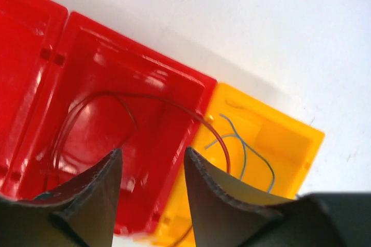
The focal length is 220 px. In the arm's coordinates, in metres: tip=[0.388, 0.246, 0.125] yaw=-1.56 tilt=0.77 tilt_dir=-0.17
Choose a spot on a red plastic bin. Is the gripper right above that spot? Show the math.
Red plastic bin: pixel (142, 59)
Going straight down, the gripper lands at: (138, 130)
Gap right in the picture ≈ -0.003 m
Gap up in the picture ≈ 0.065 m
Picture right, in the arm's axes = (cos(yaw), sin(yaw)) = (cos(-1.56), sin(-1.56)) = (0.011, -1.000)
Picture up, in the arm's axes = (-sin(yaw), cos(yaw)) = (1.000, 0.011)
Move = gap right × picture right + gap up × picture up = -0.003 × (0.011, -1.000) + 0.065 × (1.000, 0.011) = (0.065, 0.004) m
New position = tip + move = (0.388, 0.246) + (0.065, 0.004) = (0.453, 0.250) m
Length of the move = √(0.065² + 0.004²) = 0.065 m
Lined up (within 0.02 m)? 0.065 ≥ 0.02, so no
